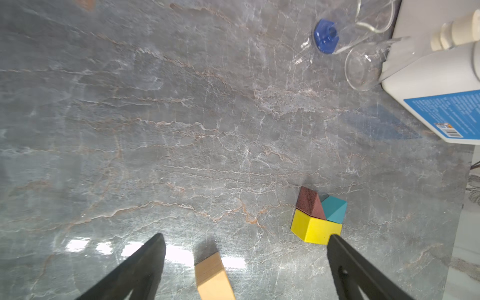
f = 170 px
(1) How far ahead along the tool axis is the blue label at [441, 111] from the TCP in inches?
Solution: approximately 8.4 in
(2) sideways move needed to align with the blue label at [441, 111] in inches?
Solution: right: 13.1 in
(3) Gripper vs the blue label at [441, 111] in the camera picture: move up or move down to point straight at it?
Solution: up
